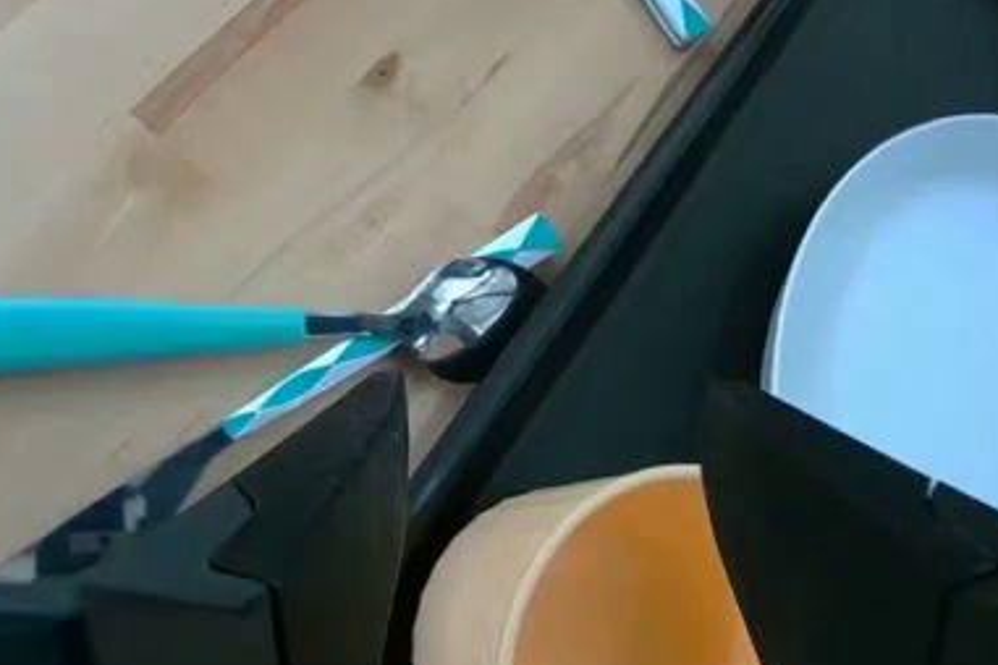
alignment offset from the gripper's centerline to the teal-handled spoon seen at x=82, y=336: 118 millimetres left; 41 millimetres down
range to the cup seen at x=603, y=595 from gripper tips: 154 millimetres
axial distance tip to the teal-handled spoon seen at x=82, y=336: 111 millimetres
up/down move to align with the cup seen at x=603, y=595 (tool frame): 116 millimetres down
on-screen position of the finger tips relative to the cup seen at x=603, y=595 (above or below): above
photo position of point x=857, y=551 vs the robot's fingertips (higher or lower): lower
